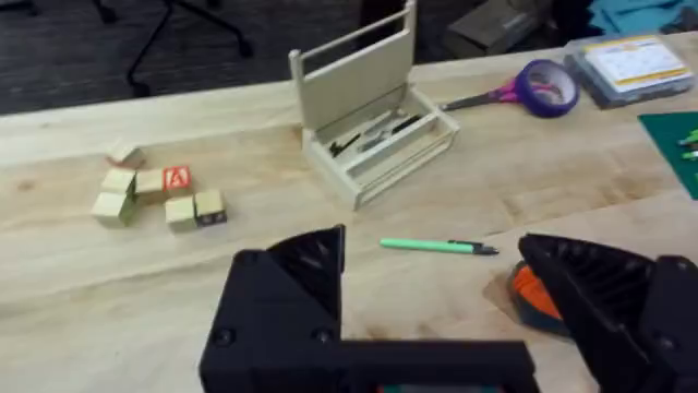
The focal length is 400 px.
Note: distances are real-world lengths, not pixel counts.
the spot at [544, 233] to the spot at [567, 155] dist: 14.8 cm
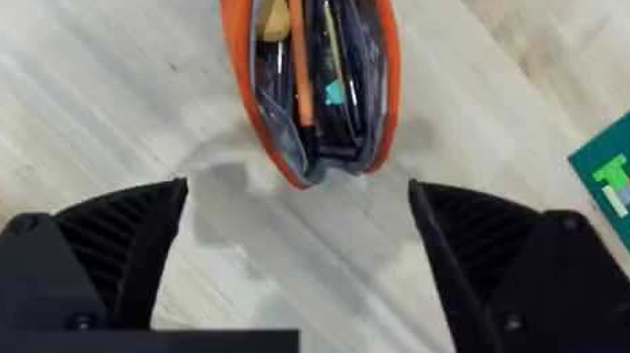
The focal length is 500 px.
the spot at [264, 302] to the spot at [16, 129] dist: 25.0 cm
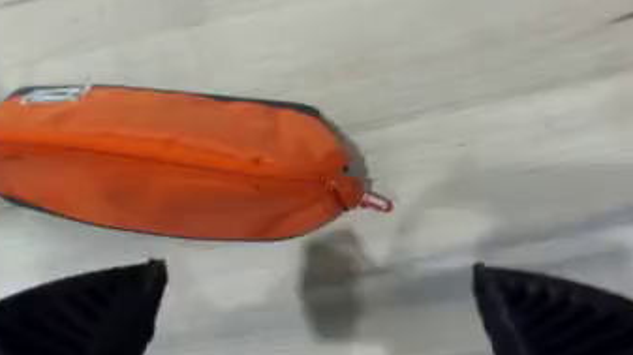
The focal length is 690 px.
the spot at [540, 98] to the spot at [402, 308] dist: 15.4 cm
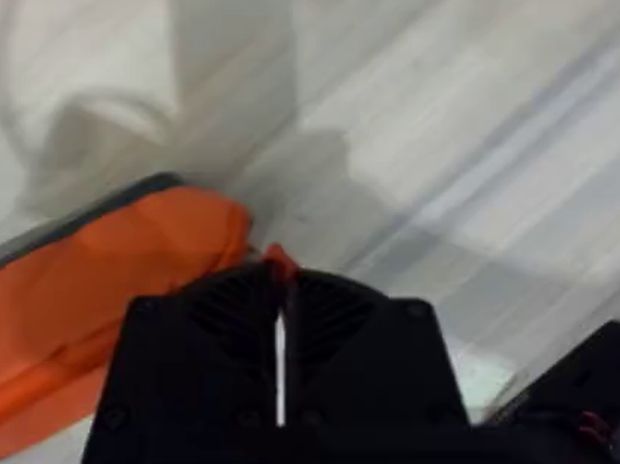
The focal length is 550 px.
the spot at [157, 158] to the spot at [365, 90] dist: 11.7 cm
